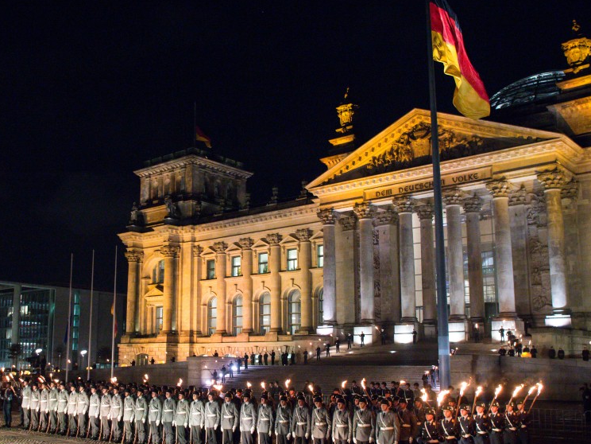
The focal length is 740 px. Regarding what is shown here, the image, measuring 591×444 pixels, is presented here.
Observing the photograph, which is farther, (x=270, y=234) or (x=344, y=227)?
(x=270, y=234)

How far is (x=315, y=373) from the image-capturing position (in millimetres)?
39374

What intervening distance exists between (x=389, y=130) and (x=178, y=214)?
2710 cm

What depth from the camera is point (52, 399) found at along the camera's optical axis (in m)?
27.6

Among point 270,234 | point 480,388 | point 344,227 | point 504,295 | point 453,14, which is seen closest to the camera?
point 480,388

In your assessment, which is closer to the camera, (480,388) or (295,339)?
(480,388)

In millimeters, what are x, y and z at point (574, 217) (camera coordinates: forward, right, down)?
(46440, 16696, -248)

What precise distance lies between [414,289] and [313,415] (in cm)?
2962

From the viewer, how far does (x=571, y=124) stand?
4808 cm

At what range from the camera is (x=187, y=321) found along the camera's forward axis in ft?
223

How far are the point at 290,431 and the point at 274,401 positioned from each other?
2647mm

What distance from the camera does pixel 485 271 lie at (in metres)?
53.1

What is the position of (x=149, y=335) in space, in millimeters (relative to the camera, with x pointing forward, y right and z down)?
(69533, -13902, 10818)

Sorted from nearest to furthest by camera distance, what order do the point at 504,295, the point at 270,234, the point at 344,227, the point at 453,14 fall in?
the point at 453,14
the point at 504,295
the point at 344,227
the point at 270,234

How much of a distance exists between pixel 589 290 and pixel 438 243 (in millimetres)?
25989

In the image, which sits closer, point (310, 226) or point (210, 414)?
point (210, 414)

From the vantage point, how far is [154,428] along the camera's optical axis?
24113mm

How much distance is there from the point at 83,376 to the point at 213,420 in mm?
34858

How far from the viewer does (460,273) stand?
47094mm

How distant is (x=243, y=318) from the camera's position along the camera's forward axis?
6596 cm

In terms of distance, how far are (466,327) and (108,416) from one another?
2657 centimetres

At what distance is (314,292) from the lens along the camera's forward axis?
6137 centimetres

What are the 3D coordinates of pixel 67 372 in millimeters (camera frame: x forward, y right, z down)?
(51701, -16312, 10821)
